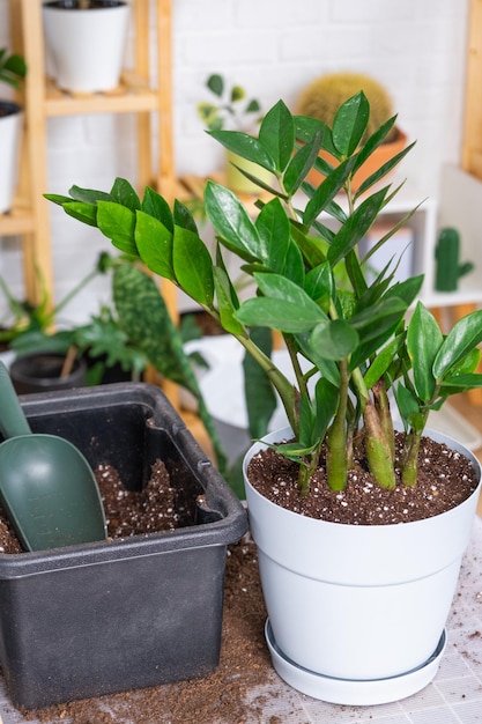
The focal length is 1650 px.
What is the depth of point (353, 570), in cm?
139.3
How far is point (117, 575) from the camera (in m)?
1.40
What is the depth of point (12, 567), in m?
1.37
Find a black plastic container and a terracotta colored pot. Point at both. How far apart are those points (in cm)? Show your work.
Black plastic container: pixel (45, 372), depth ≈ 252.9 cm
Terracotta colored pot: pixel (369, 163), depth ≈ 250.8 cm
Gap in the image plane ≈ 58.7 cm
Depth gap = 252.9 − 250.8 = 2.1 cm
Straight-line distance = √(gap in the image plane² + depth gap²) = √(58.7² + 2.1²) = 58.7 cm
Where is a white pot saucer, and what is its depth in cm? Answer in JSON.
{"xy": [353, 686], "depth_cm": 142.8}
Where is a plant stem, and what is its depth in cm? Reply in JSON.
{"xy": [339, 438], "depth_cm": 140.3}
